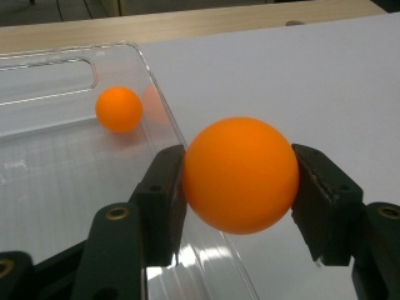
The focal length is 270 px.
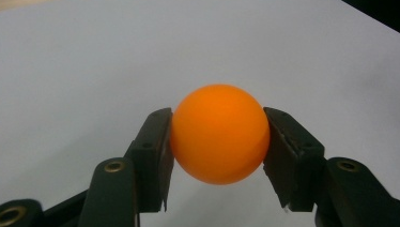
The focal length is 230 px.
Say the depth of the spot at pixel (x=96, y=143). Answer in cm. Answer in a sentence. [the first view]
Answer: The camera sees the spot at pixel (x=96, y=143) at a depth of 25.4 cm.
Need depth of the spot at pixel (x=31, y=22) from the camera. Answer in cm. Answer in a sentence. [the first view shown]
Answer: Measured from the camera, the spot at pixel (x=31, y=22) is 136.5 cm away.
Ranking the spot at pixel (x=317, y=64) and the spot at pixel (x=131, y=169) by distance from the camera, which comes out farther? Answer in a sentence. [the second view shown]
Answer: Between the spot at pixel (x=317, y=64) and the spot at pixel (x=131, y=169), the more distant from the lens is the spot at pixel (x=317, y=64).
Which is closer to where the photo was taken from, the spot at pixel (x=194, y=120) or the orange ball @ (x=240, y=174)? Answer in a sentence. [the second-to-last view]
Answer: Measured from the camera, the closer of the spot at pixel (x=194, y=120) and the orange ball @ (x=240, y=174) is the orange ball @ (x=240, y=174).
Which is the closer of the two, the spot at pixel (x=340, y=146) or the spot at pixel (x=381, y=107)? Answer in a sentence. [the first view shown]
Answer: The nearer to the camera, of the spot at pixel (x=340, y=146) and the spot at pixel (x=381, y=107), is the spot at pixel (x=340, y=146).
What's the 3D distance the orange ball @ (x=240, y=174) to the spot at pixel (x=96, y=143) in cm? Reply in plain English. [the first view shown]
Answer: Straight-line distance, the orange ball @ (x=240, y=174) to the spot at pixel (x=96, y=143): 21.2 cm.
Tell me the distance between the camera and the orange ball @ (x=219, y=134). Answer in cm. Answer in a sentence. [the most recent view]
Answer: The estimated depth of the orange ball @ (x=219, y=134) from the camera is 6.9 cm.
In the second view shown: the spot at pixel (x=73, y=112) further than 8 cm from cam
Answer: Yes.
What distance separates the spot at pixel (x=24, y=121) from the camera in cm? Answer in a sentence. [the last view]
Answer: The distance between the lens and the spot at pixel (x=24, y=121) is 18.3 cm.
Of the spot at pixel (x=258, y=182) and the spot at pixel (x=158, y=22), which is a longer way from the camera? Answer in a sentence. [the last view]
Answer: Given the spot at pixel (x=258, y=182) and the spot at pixel (x=158, y=22), the farther one from the lens is the spot at pixel (x=158, y=22).
